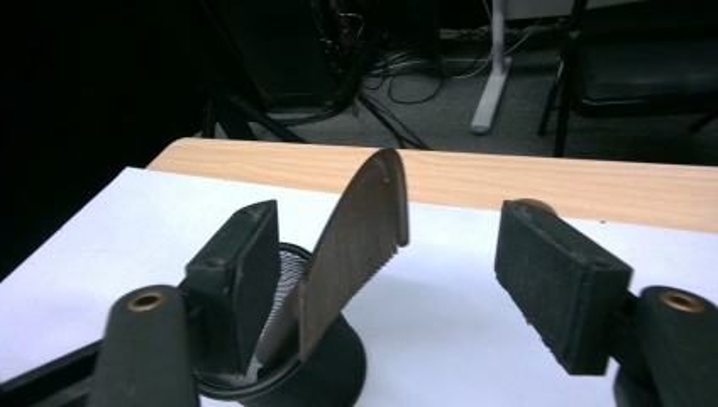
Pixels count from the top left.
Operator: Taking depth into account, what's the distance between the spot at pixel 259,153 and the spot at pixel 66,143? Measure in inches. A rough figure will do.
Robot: 38 in
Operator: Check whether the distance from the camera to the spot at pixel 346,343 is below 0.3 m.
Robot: yes
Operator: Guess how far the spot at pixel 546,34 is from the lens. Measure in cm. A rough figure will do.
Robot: 174 cm
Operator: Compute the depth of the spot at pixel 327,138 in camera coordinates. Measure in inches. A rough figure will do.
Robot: 64 in
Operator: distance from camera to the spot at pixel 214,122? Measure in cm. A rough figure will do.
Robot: 148 cm
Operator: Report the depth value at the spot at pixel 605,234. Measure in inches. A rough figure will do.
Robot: 11 in
